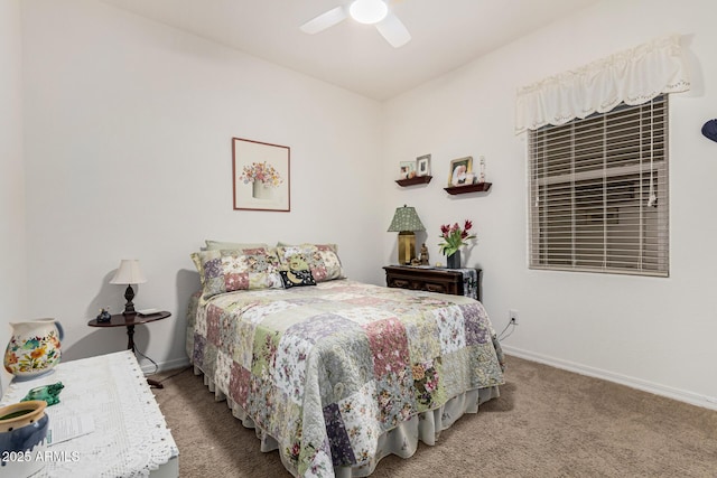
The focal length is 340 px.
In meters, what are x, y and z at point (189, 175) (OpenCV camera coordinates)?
(-1.47, -0.56, 2.98)

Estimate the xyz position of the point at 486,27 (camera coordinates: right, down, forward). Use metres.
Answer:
(1.09, -1.80, 2.92)

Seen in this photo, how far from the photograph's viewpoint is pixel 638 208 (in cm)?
249

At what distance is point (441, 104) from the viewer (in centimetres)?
377

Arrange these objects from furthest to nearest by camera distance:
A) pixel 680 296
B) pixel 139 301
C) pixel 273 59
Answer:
pixel 273 59 > pixel 139 301 > pixel 680 296

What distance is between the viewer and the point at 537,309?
3.01m

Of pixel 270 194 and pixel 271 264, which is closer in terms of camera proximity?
pixel 271 264

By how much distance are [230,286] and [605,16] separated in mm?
3496

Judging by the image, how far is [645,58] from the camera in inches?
92.1

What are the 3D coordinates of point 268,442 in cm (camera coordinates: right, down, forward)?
(-46, 104, 174)

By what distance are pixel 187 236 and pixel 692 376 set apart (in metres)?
3.85

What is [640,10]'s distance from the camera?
2.43 meters

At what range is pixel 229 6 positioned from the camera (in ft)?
8.55

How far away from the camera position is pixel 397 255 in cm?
435

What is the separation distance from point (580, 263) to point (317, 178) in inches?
105

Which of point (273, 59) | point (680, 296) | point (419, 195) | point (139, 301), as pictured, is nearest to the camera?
point (680, 296)

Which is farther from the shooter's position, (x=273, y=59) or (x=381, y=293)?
(x=273, y=59)

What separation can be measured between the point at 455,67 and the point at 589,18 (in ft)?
4.03

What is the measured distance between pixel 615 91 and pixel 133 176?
12.1 ft

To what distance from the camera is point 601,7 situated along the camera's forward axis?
2598 mm

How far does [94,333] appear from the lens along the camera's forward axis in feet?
8.42

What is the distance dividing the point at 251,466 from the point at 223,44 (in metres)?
3.33

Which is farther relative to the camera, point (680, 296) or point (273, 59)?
point (273, 59)
